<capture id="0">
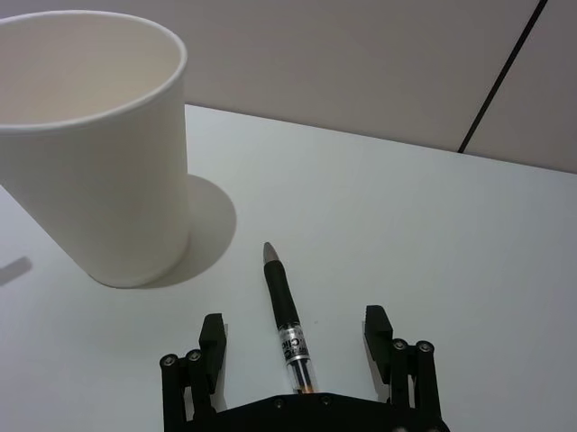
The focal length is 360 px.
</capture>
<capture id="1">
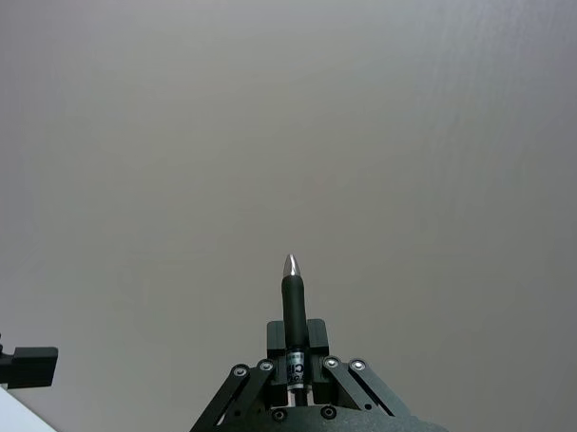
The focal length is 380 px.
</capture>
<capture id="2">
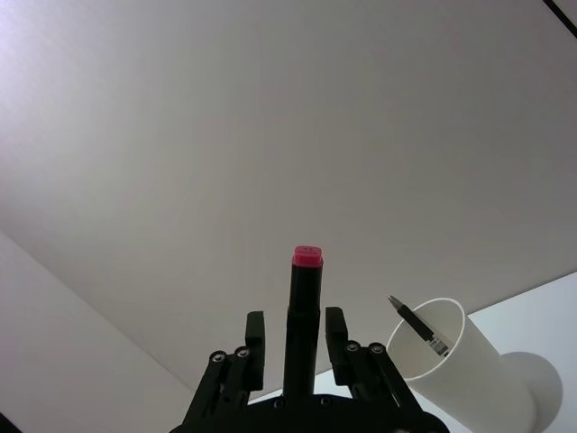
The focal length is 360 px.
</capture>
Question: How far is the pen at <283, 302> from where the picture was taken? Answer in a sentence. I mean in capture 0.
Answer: I'd say 19.0 centimeters.

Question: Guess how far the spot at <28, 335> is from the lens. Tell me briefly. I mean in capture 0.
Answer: 18.3 centimeters, roughly.

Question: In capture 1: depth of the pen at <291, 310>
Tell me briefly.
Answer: Around 15.9 centimeters.

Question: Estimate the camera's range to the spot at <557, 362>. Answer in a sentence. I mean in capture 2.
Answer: The depth is 33.4 centimeters.

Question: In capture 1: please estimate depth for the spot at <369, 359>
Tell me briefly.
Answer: Looks like 29.1 centimeters.

